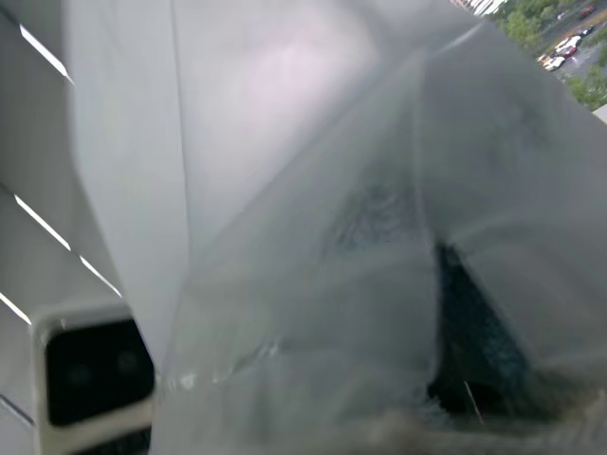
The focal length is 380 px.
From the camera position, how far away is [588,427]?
0.224 ft

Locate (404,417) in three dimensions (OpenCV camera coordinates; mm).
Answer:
(23, 41, 80)

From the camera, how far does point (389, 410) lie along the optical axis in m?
0.084

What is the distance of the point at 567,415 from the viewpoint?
82 mm

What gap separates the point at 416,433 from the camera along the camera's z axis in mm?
77

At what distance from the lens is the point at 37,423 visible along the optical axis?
0.420 feet

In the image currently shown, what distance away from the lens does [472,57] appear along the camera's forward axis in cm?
14.2

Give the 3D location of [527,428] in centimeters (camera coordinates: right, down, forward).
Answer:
(6.1, 5.3, 9.8)

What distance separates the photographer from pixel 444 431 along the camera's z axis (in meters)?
0.089

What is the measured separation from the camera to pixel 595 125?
13.0 cm

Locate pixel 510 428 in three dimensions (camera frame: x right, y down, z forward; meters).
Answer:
(0.059, 0.056, 0.103)

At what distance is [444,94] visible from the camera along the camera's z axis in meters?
0.135
